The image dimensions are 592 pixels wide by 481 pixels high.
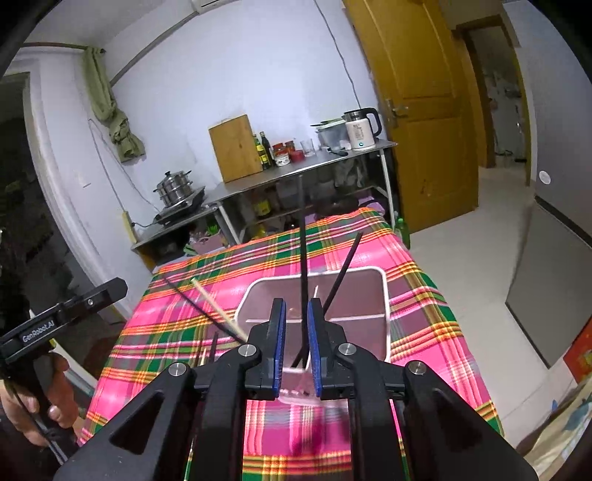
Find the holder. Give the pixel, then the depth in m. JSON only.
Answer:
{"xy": [384, 295], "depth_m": 0.181}

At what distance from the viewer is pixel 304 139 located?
1504 mm

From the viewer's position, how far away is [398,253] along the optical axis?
1.336 feet

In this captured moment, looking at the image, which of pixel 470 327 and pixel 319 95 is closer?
pixel 470 327

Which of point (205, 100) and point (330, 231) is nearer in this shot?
point (330, 231)

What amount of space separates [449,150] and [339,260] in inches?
57.78

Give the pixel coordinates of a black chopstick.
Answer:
(302, 237)

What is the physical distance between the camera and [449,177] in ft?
4.400

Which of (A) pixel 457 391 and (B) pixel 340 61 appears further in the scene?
(B) pixel 340 61

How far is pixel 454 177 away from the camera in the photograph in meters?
1.345

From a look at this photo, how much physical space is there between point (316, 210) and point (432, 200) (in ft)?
2.873

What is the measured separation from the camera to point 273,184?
5.103ft

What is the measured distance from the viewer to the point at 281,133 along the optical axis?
1477mm

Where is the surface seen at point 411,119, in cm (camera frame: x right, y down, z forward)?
(74.4, -81.3, 113.0)

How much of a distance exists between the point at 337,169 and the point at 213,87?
1.092m

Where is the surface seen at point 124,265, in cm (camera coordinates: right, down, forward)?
(-112.3, 11.2, 121.1)

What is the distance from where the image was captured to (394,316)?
0.303 metres

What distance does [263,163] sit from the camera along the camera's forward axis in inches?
60.03

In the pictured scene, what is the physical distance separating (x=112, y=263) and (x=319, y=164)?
1.404m
